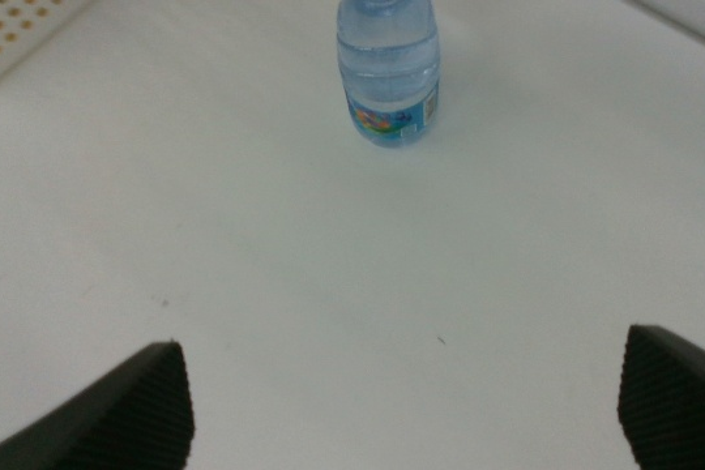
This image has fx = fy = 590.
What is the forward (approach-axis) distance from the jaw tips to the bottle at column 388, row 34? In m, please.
The bottle at column 388, row 34 is 0.262 m ahead.
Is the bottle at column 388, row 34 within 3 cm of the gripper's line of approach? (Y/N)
N
